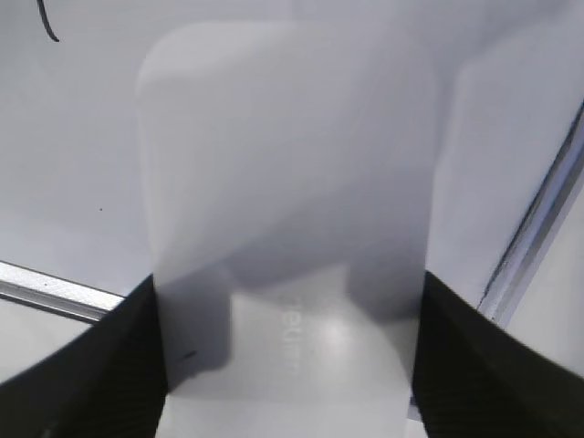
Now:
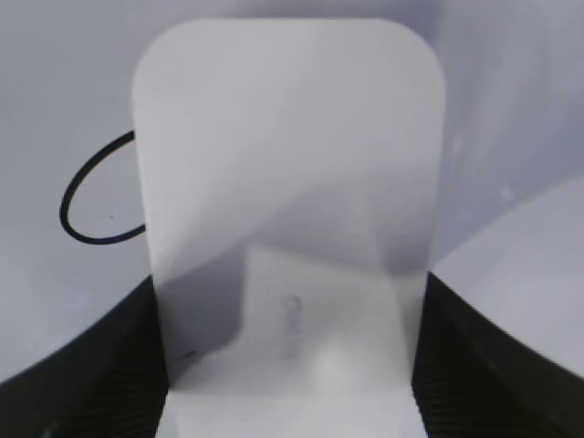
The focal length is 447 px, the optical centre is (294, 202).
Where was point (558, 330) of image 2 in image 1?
[382, 38]
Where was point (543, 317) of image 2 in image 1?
[364, 24]
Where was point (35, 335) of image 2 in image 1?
out of view
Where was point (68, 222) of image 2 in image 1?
out of view
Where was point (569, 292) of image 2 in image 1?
out of view
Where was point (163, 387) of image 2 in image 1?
on the gripper
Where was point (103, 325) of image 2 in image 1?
on the gripper
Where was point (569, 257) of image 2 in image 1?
out of view
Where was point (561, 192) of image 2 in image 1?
out of view
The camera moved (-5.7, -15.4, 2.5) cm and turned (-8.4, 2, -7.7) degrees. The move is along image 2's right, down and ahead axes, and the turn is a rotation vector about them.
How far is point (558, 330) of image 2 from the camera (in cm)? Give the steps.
In image 1: (382, 38)
Lens distortion: small
Without the rotation = (382, 38) rotated by (8.4, -2, 7.7) degrees = (398, -26)
Shift in y = -26 - 330 = -356 px
Pixels from centre = -26 - 202 = -228 px
Depth = (focal length × move down - pixels from centre × move ahead) / shift = (447 × (-15.4) - (-228) × 2.5) / (-356) = (-6883.8 - (-570)) / (-356) = -6313.8 / (-356) = 17.7 cm
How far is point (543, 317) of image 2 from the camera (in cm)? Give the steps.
In image 1: (364, 24)
Lens distortion: small
Without the rotation = (364, 24) rotated by (8.4, -2, 7.7) degrees = (382, -45)
Shift in y = -45 - 317 = -362 px
Pixels from centre = -45 - 202 = -247 px
Depth = (focal length × move down - pixels from centre × move ahead) / shift = (447 × (-15.4) - (-247) × 2.5) / (-362) = (-6883.8 - (-617.5)) / (-362) = -6266.3 / (-362) = 17.3 cm
